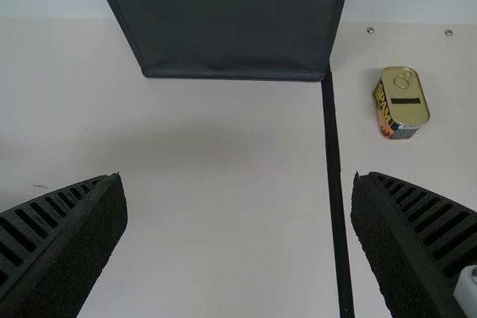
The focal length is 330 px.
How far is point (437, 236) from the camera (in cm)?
8.1
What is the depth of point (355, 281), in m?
0.406
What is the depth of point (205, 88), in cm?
52.0
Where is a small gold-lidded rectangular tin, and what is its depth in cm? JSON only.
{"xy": [399, 98], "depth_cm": 46.6}
